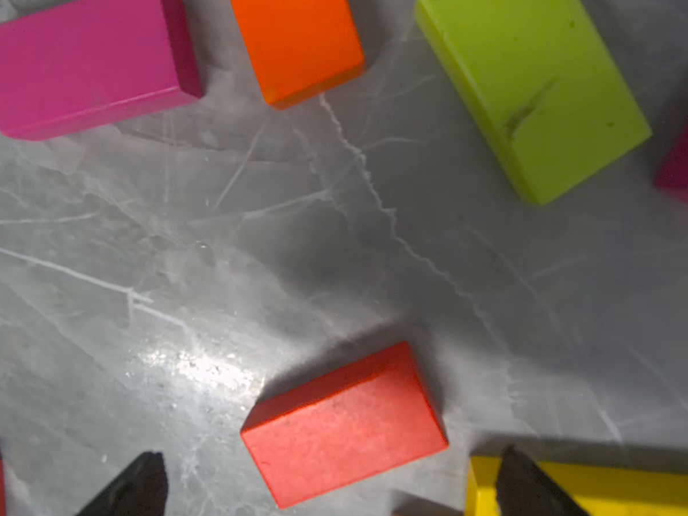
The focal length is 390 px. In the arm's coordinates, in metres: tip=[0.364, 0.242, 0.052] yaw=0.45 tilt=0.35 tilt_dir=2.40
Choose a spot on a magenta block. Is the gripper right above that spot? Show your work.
Magenta block: at (89, 64)
Spot straight below the gripper: (326, 418)
Offset right in the picture ≈ -0.069 m
Offset up in the picture ≈ 0.098 m
Picture right, in the arm's axes = (cos(yaw), sin(yaw)) = (cos(0.45), sin(0.45)) = (0.900, 0.435)
Picture up, in the arm's axes = (-sin(yaw), cos(yaw)) = (-0.435, 0.900)
Move = offset right * picture right + offset up * picture up = -0.069 * (0.900, 0.435) + 0.098 * (-0.435, 0.900) = (-0.105, 0.058) m
Target = tip + move = (0.364, 0.242) + (-0.105, 0.058) = (0.259, 0.300) m
Distance to move = sqrt((-0.105)^2 + 0.058^2) = 0.120 m
Lined up (within 0.02 m)? 0.120 >= 0.02, so no
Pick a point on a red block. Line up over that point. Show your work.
Red block: at (354, 424)
Spot straight below the gripper: (326, 418)
Offset right in the picture ≈ 0.008 m
Offset up in the picture ≈ -0.002 m
Picture right, in the arm's axes = (cos(yaw), sin(yaw)) = (cos(0.45), sin(0.45)) = (0.900, 0.435)
Picture up, in the arm's axes = (-sin(yaw), cos(yaw)) = (-0.435, 0.900)
Move = offset right * picture right + offset up * picture up = 0.008 * (0.900, 0.435) + (-0.002) * (-0.435, 0.900) = (0.008, 0.002) m
Target = tip + move = (0.364, 0.242) + (0.008, 0.002) = (0.372, 0.244) m
Distance to move = sqrt(0.008^2 + 0.002^2) = 0.008 m
Lined up before moving (within 0.02 m)? 0.008 < 0.02, so yes
